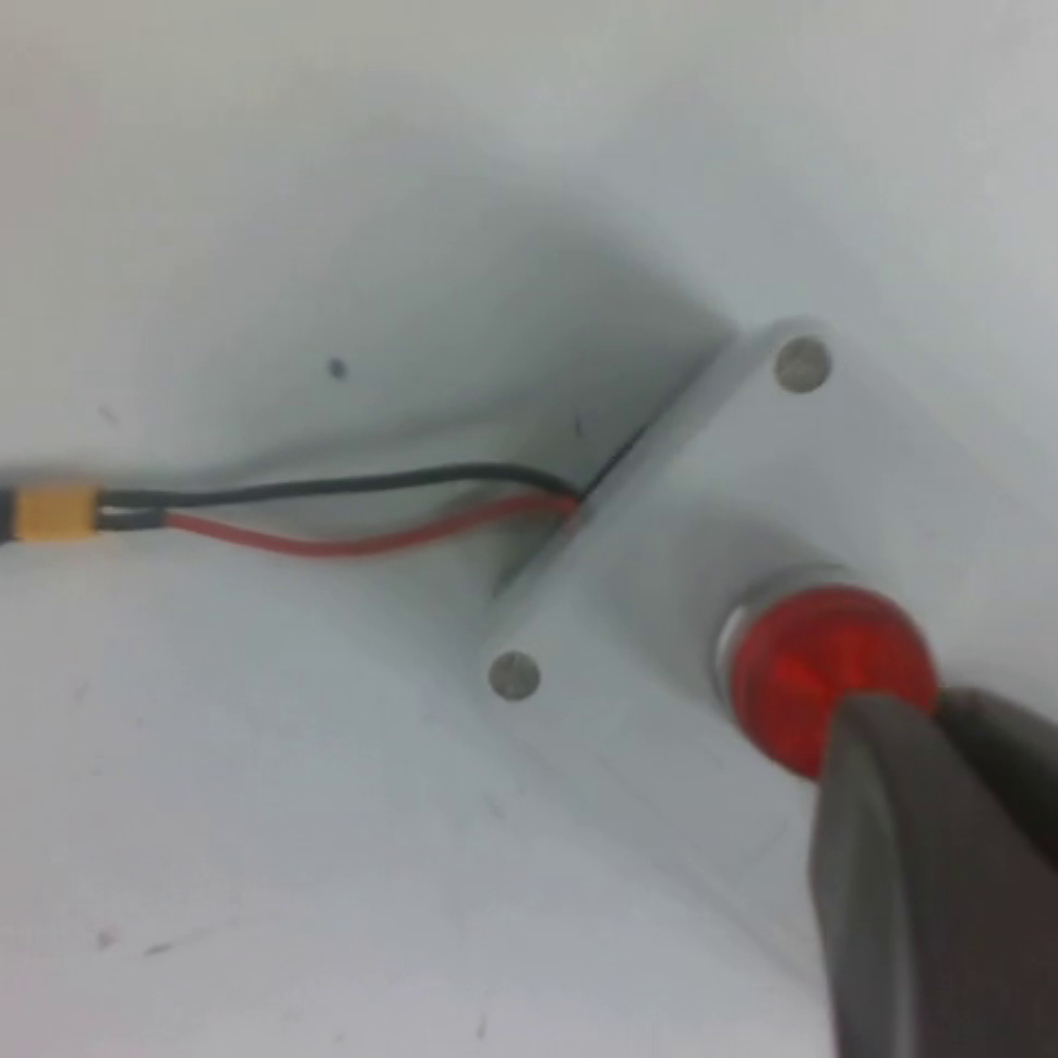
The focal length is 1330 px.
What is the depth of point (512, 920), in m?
0.273
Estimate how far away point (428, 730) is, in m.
0.271
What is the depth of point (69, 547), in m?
0.275
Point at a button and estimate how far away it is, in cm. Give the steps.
Pixel: (812, 653)
Edge pixels: (733, 714), (906, 613)
Span in the image = √((906 − 733)² + (714 − 613)²) = 200 px
Real span ≈ 2.6 cm
Depth = focal length × real span ÷ span in the image = 1330 × 2.6 ÷ 200 = 17.3 cm
